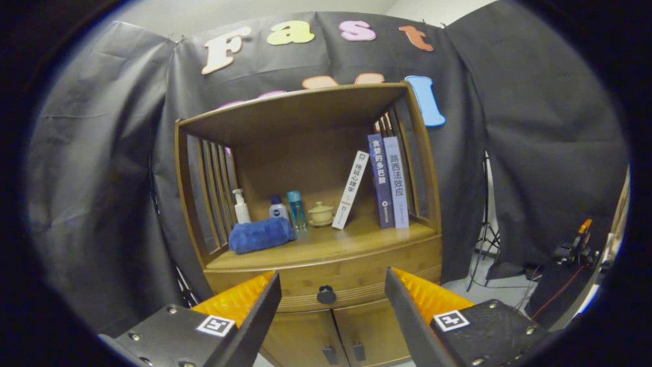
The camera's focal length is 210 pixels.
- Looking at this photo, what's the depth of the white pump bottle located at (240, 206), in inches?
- 24.4 inches
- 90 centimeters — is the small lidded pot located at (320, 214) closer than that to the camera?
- Yep
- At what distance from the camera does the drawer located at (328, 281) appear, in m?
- 0.400 meters
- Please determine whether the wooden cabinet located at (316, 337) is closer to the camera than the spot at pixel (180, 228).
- Yep
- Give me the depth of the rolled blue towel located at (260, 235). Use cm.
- 50.7 centimeters
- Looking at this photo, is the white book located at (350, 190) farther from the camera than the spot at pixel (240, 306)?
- Yep
